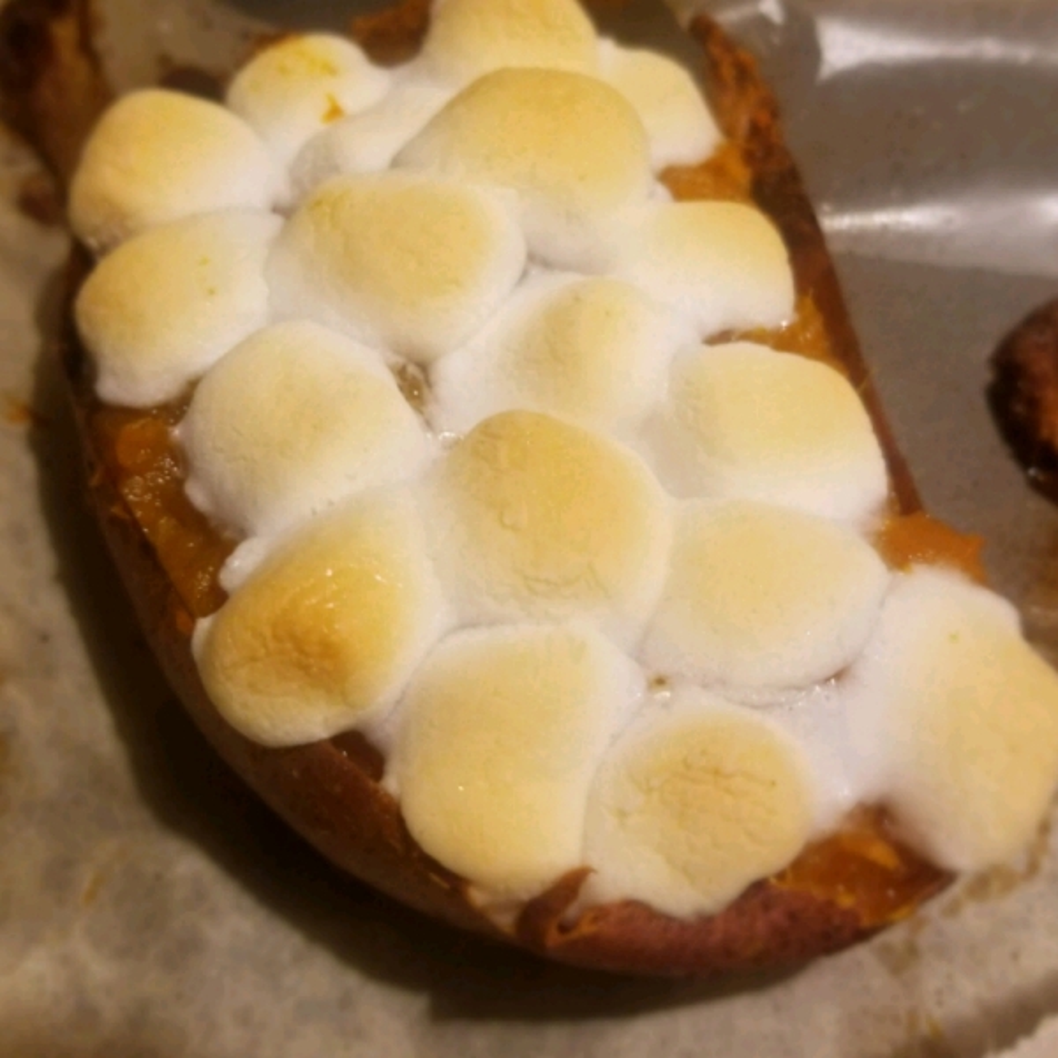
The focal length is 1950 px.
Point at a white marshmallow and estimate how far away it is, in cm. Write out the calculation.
Location: (508, 750)
Edge pixels: (462, 873), (554, 630)
Size in the image = sqrt((554 - 462)^2 + (873 - 630)^2) = 260 px
Real size: about 2.0 cm
Distance from the camera = focal length * real size / size in the image = 1950 * 2.0 / 260 = 15.0 cm
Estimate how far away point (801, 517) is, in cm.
15.9
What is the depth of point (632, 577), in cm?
15.4
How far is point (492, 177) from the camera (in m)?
0.17
